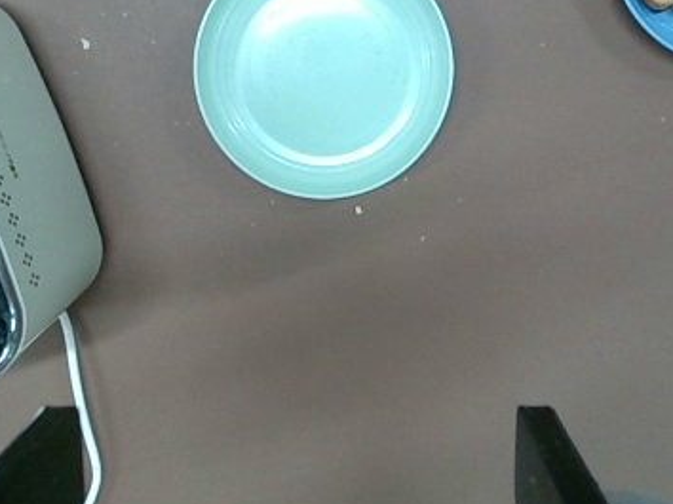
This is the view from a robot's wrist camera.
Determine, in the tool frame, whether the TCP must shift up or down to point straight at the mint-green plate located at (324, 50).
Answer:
Up.
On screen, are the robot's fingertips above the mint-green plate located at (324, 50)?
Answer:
No.
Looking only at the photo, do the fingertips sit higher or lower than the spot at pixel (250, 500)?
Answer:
Higher.
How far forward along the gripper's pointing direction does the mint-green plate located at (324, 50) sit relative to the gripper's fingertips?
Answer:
Approximately 16.7 inches.
